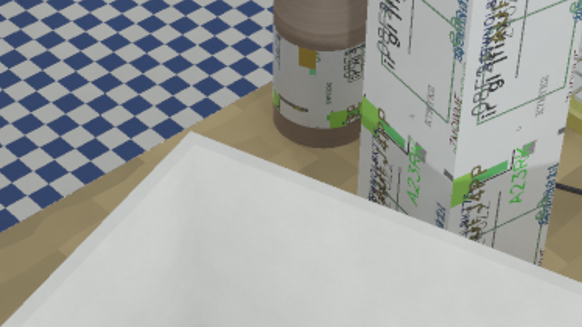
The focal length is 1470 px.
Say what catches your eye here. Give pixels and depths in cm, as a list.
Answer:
- bottle [319, 45]: 80.0 cm
- box [472, 56]: 62.5 cm

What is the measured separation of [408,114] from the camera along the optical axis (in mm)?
683

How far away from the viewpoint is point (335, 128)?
840mm

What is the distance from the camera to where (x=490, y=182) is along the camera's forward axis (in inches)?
27.08

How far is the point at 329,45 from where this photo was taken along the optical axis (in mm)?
800

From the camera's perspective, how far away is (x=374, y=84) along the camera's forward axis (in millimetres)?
701
